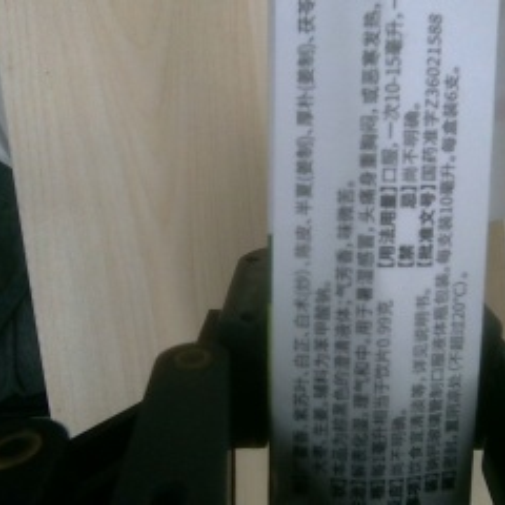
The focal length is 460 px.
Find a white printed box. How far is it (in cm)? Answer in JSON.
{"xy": [377, 211], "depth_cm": 6.1}
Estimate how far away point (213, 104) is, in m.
0.201
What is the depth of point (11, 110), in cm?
19.6
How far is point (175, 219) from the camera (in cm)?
20.5
